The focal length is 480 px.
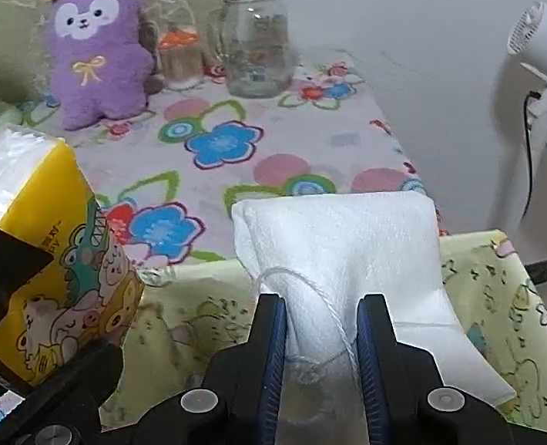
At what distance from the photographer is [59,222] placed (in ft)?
0.316

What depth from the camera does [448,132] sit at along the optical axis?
80.4 cm

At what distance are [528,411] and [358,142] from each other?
34.4 cm

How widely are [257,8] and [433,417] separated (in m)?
0.519

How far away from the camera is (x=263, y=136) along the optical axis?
0.505 metres

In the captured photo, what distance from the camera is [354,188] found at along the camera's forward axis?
0.421m

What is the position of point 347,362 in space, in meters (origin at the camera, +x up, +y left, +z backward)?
(-0.035, -0.018, -0.114)

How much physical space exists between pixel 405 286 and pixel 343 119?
0.407 m

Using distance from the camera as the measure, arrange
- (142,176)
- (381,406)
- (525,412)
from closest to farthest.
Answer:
(381,406), (525,412), (142,176)

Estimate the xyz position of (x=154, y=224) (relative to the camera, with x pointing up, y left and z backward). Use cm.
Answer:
(-0.3, 10.6, -41.4)

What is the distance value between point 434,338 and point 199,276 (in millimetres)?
132

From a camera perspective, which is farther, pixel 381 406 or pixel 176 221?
pixel 176 221

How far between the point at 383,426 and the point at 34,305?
7.6 centimetres

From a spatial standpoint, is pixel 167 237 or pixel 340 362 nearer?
pixel 340 362

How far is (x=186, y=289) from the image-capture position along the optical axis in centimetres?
23.2

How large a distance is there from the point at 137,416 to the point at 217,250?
19.3 centimetres

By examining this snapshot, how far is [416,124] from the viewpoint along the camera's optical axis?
78.9 cm

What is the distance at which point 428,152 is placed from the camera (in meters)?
0.830

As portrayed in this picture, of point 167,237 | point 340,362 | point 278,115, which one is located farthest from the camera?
point 278,115

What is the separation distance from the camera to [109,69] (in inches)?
21.44

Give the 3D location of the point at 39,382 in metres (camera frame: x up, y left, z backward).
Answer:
(-0.040, 0.058, -0.103)

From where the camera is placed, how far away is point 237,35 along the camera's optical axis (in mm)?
530
